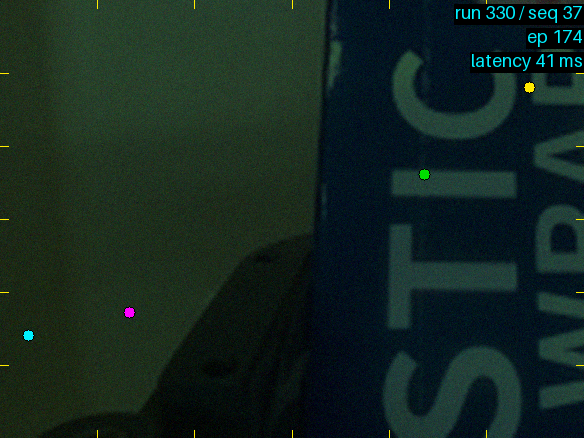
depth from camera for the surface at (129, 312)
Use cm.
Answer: 24.2 cm.
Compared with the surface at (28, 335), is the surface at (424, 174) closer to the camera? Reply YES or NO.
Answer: YES.
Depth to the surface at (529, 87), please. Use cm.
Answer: 8.9 cm.
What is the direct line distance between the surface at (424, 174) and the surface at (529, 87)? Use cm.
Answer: 1.5 cm.
